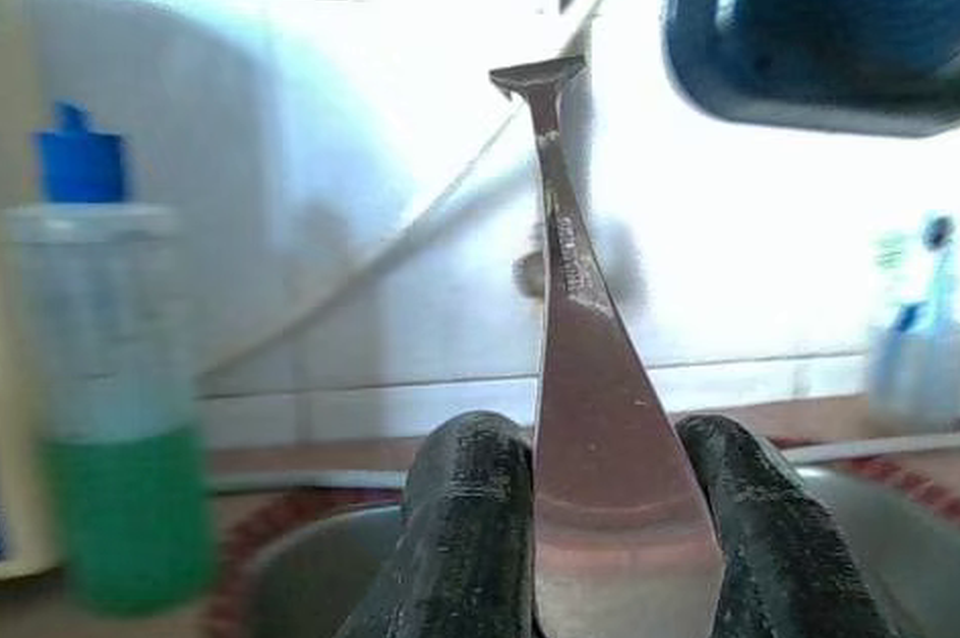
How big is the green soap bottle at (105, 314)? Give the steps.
Actual size ≈ 20.4 cm
Opposite edges: (72, 107), (152, 610)
Apparent size = sqrt((152 - 72)^2 + (610 - 107)^2) = 509 px
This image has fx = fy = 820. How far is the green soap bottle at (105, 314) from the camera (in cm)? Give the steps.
Depth = focal length * actual size / apparent size = 820 * 20.4 / 509 = 32.9 cm
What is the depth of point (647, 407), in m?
0.095
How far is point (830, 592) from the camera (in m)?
0.066
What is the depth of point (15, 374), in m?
0.310
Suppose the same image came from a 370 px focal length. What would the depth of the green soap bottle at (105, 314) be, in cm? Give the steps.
Depth = focal length * actual size / apparent size = 370 * 20.4 / 509 = 14.8 cm
